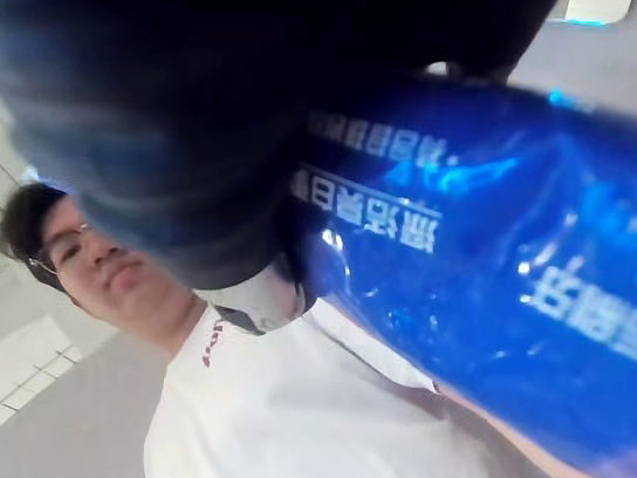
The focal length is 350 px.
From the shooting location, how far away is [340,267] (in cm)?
7.6

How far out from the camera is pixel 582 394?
5.0cm

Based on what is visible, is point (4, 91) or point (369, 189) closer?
point (4, 91)

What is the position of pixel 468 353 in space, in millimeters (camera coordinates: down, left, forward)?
(21, -27, 62)

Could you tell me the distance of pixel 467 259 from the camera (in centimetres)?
5.8

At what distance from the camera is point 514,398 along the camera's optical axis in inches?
2.30

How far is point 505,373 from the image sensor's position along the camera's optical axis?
0.058 m

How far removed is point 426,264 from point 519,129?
0.025m

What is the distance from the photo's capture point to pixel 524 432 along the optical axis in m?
0.062

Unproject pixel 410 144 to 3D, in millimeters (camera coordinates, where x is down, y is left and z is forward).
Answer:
(-16, -15, 60)

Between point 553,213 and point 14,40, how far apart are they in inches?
2.62

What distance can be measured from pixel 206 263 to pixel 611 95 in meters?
0.367

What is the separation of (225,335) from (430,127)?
47.0cm

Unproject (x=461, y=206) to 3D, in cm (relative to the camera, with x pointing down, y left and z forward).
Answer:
(-0.5, -2.3, 5.7)

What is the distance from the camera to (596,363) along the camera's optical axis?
0.048 metres

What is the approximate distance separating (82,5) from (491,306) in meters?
0.064

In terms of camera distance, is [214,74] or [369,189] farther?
[369,189]

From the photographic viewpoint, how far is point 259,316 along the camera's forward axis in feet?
0.290

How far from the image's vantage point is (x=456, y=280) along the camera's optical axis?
0.060 metres

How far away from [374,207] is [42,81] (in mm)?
50

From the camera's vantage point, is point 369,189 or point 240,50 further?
point 369,189
